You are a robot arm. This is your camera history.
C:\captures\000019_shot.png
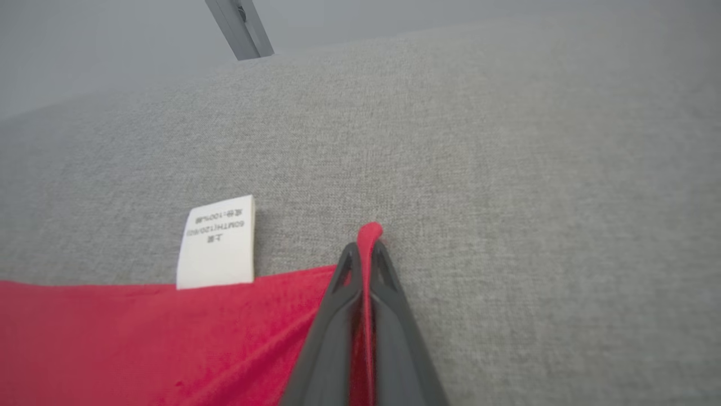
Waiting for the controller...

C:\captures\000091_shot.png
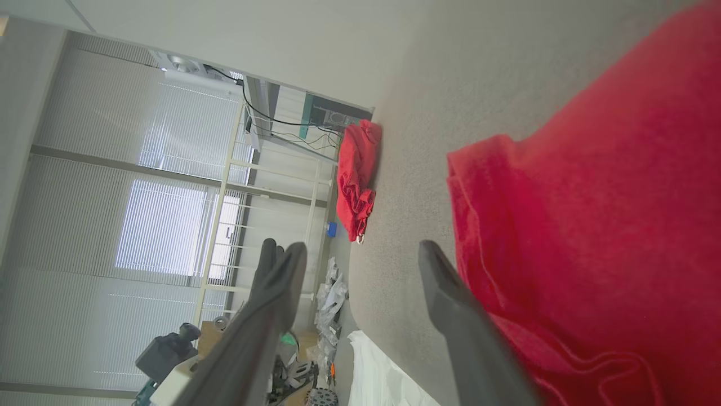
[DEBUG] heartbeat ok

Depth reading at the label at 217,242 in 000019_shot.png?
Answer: 9.6 centimetres
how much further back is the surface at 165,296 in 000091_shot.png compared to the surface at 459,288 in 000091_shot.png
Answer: 206.4 centimetres
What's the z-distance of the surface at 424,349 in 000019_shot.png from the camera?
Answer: 6.1 centimetres
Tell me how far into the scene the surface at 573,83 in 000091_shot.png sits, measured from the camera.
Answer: 12.6 centimetres
